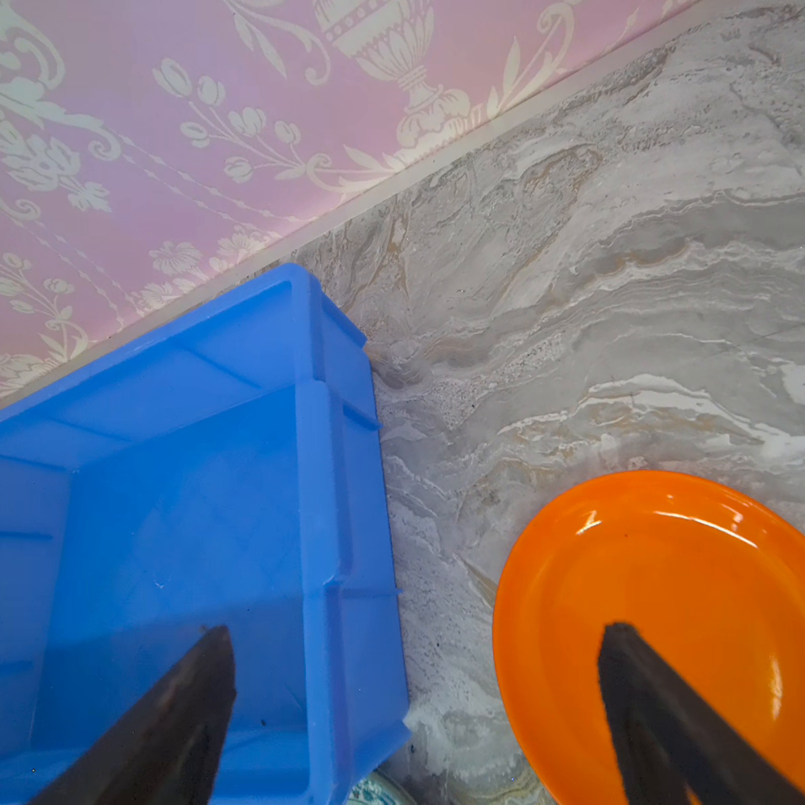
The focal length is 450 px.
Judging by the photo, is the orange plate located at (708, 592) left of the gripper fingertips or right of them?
right

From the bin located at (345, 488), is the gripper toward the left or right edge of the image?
right

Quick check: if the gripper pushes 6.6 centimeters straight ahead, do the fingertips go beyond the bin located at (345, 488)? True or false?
false

